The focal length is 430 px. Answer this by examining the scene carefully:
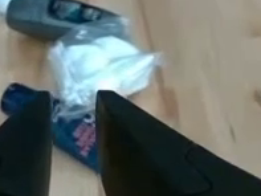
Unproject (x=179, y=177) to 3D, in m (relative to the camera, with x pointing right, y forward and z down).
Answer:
(0.007, 0.070, 0.012)

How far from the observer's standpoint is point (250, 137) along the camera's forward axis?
33.7cm

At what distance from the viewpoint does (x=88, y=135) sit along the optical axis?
1.083 ft

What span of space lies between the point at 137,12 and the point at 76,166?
0.606ft

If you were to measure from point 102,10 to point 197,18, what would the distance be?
9.2 cm

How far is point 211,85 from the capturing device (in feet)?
1.219

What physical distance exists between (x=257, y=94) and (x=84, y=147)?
14.1 centimetres

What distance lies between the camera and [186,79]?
0.378m

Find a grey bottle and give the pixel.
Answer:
[63, 15]

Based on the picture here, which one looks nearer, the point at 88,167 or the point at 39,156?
the point at 39,156

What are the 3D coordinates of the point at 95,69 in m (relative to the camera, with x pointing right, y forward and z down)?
(-0.028, 0.351, -0.023)

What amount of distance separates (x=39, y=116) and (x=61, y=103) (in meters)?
0.252

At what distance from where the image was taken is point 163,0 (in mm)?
451

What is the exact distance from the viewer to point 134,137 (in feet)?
0.272

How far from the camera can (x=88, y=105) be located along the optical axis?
338mm

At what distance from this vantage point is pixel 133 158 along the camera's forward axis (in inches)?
3.29
